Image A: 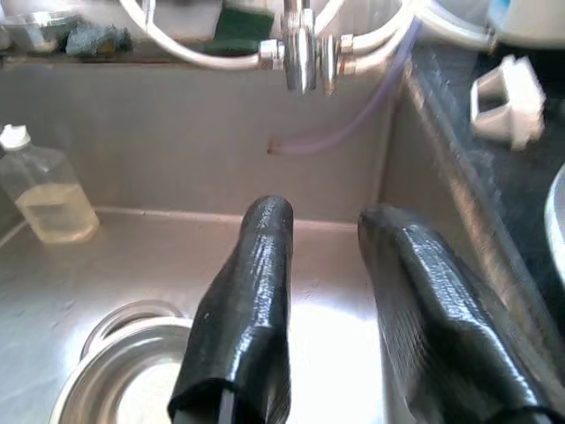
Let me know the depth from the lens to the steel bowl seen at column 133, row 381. approximately 33.7 cm
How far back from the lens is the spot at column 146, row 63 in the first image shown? approximately 41.0 cm
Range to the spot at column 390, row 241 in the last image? approximately 7.4 cm
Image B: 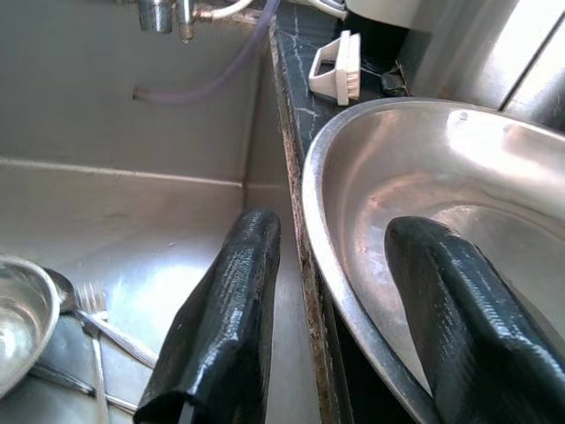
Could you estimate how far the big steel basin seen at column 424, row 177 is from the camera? approximately 18.4 cm
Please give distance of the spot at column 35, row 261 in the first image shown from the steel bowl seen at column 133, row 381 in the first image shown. approximately 23.1 cm
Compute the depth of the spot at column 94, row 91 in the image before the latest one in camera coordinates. approximately 43.9 cm
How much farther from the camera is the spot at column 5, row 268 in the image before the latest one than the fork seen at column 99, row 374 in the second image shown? 13.1 cm
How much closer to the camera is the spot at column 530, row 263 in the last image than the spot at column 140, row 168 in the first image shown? 33.5 cm
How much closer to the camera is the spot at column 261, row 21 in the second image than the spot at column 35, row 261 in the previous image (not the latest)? 8.9 cm
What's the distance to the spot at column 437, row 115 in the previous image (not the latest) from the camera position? approximately 26.4 cm
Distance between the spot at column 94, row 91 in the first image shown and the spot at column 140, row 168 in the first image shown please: approximately 11.3 cm
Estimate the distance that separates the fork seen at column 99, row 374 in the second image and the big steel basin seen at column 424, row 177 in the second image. approximately 31.5 cm
